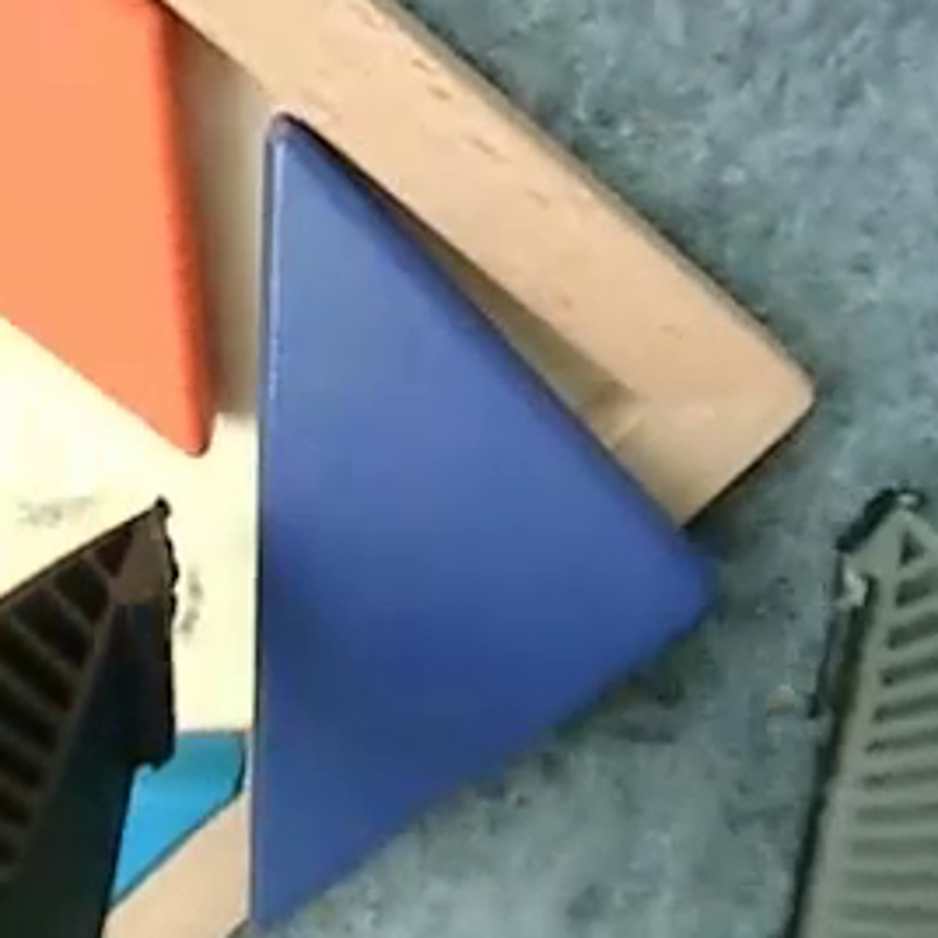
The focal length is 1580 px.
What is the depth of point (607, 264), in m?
0.114
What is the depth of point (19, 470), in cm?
13.0
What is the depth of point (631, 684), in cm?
13.6
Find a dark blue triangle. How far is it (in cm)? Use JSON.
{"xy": [467, 572], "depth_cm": 12.0}
